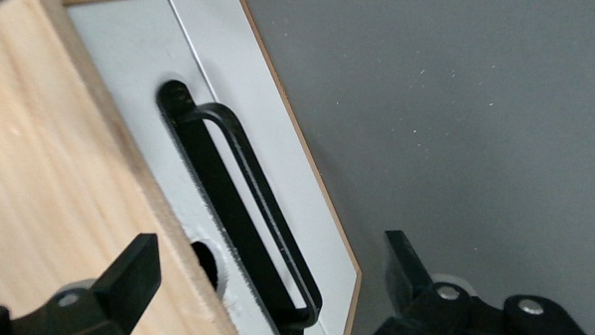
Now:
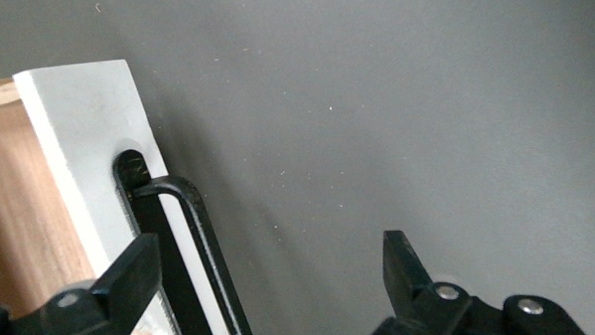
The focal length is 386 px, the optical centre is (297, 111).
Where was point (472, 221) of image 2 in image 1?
out of view
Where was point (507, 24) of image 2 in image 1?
out of view
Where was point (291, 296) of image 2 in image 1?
[432, 204]
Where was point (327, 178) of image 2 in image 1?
[475, 74]
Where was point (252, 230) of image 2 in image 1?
[389, 137]
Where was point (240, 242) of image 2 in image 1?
[377, 150]
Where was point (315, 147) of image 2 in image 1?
[461, 40]
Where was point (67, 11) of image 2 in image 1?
out of view
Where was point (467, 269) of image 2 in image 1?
out of view
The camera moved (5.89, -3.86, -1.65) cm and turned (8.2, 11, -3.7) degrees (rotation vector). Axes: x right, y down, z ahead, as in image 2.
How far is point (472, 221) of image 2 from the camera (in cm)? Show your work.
Same point in image 1: out of view, so can't triangulate
Depth ≈ 35.9 cm
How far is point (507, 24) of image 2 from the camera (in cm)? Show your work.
Same point in image 1: out of view, so can't triangulate
Depth ≈ 32.2 cm
